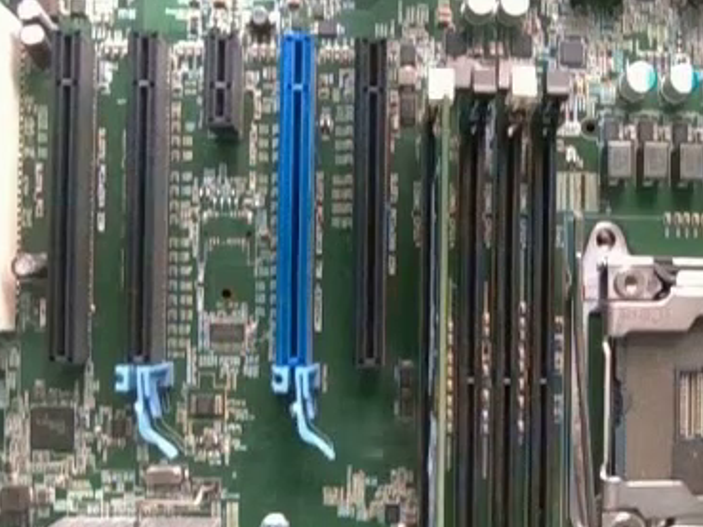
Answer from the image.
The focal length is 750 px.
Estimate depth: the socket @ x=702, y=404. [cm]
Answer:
The depth is 20.9 cm.
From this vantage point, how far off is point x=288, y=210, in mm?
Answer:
209 mm, roughly.
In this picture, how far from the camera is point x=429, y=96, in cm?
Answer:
Maybe 19.9 cm.
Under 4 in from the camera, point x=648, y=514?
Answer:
No.
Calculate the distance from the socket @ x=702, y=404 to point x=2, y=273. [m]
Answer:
About 0.200 m.
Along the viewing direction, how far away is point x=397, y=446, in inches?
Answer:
Looks like 8.4 in.
